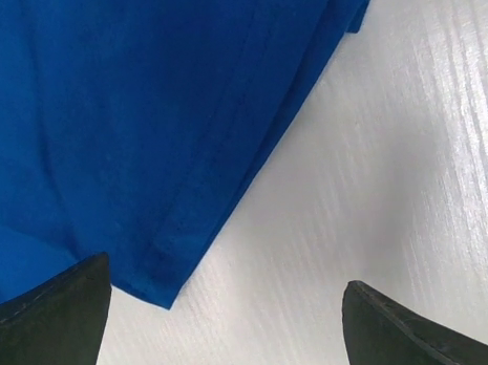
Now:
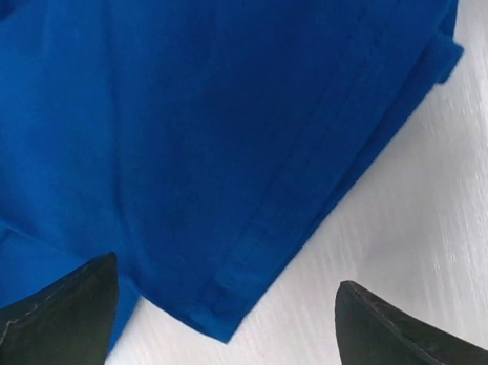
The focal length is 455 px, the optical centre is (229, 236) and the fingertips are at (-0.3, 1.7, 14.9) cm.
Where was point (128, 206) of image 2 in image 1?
[58, 172]
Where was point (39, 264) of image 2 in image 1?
out of view
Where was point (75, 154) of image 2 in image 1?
out of view
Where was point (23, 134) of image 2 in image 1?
out of view
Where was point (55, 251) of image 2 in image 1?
out of view
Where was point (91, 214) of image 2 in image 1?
[21, 183]
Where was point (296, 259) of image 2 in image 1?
[237, 221]
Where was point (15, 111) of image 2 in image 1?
out of view
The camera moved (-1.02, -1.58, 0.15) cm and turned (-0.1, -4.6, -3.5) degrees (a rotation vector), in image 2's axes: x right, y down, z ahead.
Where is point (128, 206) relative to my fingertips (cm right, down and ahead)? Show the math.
Match in image 1: (58, 172)
Lens distortion: small
Without the rotation = (58, 172) rotated by (0.1, 4.6, 3.5) degrees = (103, 164)
Disparity in y = 164 - 206 = -42 px
Pixels from centre = 164 - 236 = -72 px
Depth = (focal length · move down - pixels from centre · move ahead) / disparity = (455 · (-1.58) - (-72) · 0.15) / (-42) = (-718.9 - (-10.8)) / (-42) = -708.1 / (-42) = 16.9 cm
Right of the camera = (x - centre x) · depth / focal length = (128 - 229) · 16.9 / 455 = -3.8 cm
Down from the camera = (y - centre y) · depth / focal length = (206 - 236) · 16.9 / 455 = -1.1 cm
Offset = (right, down, depth) - fingertips = (-3.8, -1.1, 16.9) - (-0.3, 1.7, 14.9) = (-3.5, -2.8, 2.0) cm
Would closing now pinch that exact spot? no
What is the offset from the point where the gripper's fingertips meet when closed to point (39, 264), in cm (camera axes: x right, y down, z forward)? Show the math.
Match in image 1: out of view, so can't triangulate
Depth by eye ≈ 19.6 cm
Right of the camera = (x - centre x) · depth / focal length = (39 - 229) · 19.6 / 455 = -8.2 cm
Down from the camera = (y - centre y) · depth / focal length = (264 - 236) · 19.6 / 455 = 1.2 cm
Offset = (right, down, depth) - fingertips = (-8.2, 1.2, 19.6) - (-0.3, 1.7, 14.9) = (-7.9, -0.5, 4.7) cm
Would closing now pinch that exact spot? no
